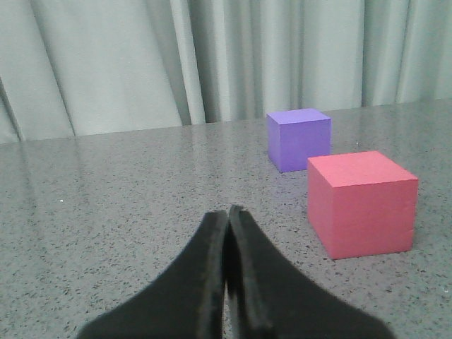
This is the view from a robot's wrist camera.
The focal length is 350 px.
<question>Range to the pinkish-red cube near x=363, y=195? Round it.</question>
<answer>9 inches.</answer>
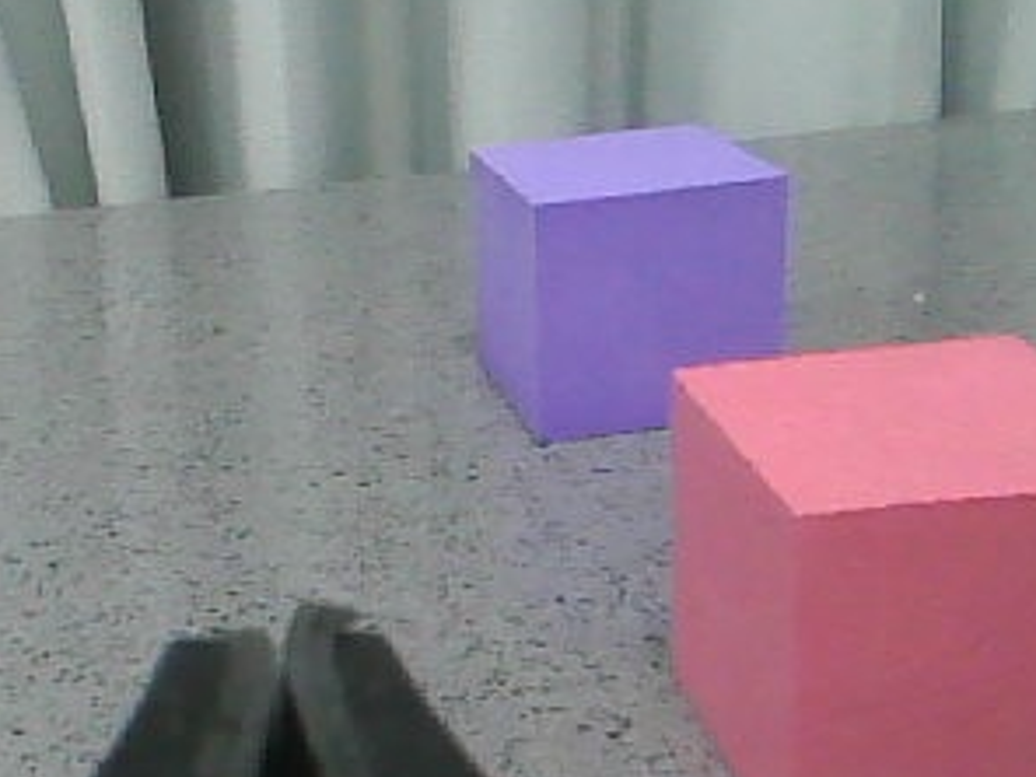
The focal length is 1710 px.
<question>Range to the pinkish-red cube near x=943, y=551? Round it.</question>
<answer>9 inches.</answer>
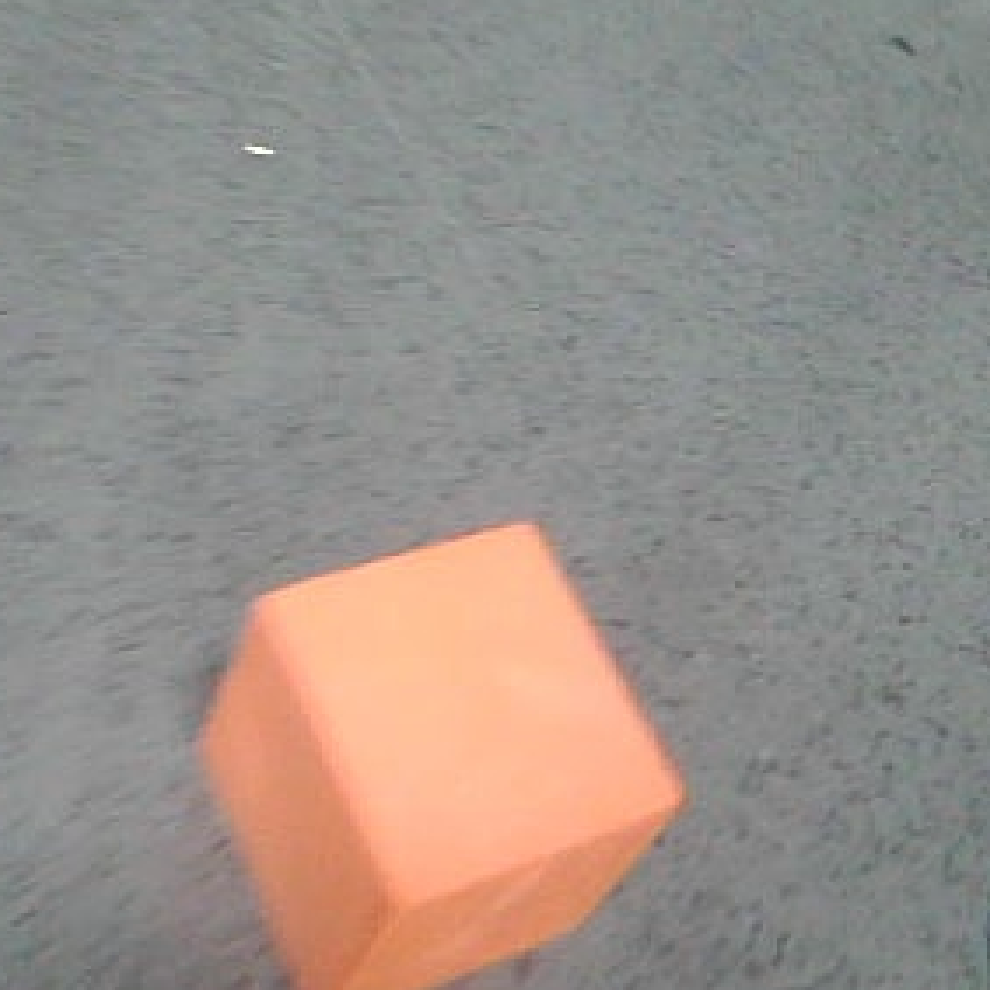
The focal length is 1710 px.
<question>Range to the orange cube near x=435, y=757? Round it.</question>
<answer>11 inches.</answer>
